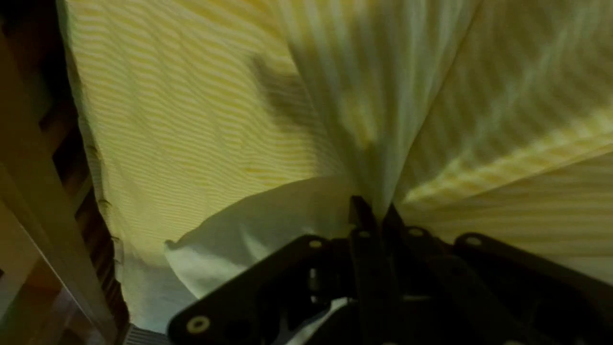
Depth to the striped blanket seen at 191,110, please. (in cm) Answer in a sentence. From the lens, the striped blanket seen at 191,110 is about 26.9 cm away.
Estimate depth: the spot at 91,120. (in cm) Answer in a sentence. In camera coordinates, the spot at 91,120 has a depth of 31.1 cm.
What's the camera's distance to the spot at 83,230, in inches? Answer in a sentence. The spot at 83,230 sits 18.2 in from the camera.
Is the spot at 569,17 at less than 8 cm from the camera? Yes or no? no
